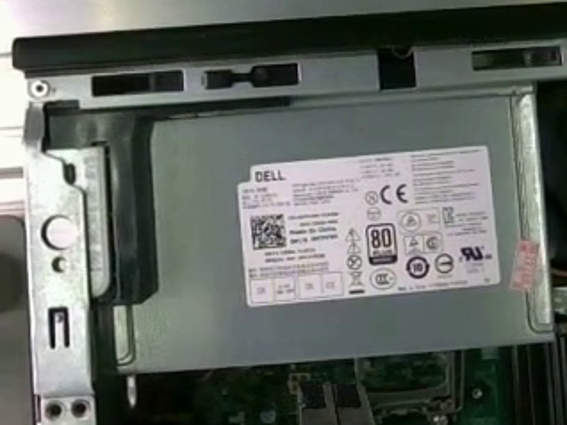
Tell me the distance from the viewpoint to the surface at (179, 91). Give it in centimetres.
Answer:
It's 20.4 centimetres away.
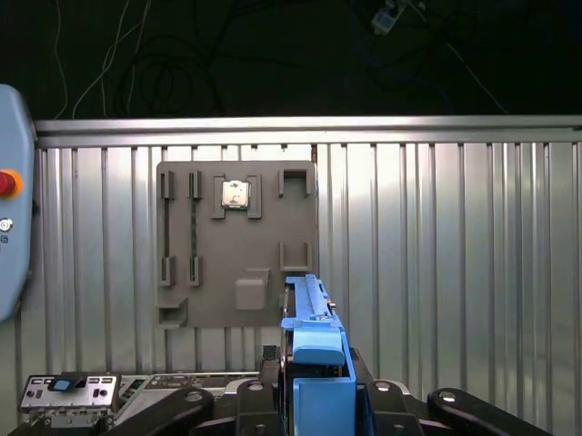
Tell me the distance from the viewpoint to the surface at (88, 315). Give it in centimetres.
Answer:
It's 47.7 centimetres away.
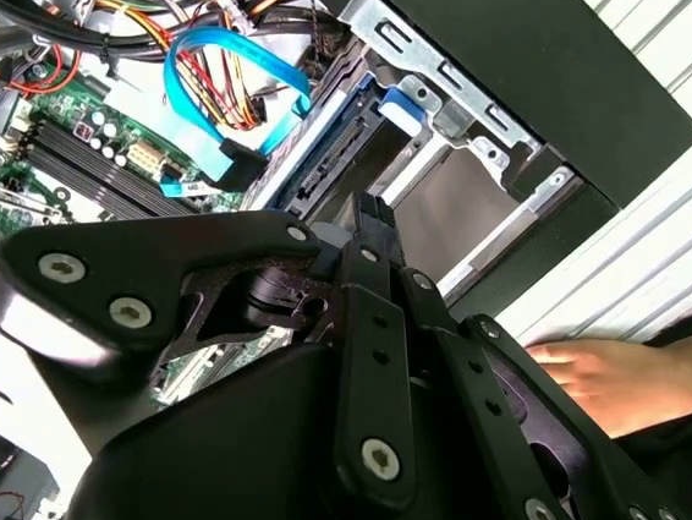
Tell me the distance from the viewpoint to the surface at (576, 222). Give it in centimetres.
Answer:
It's 17.9 centimetres away.
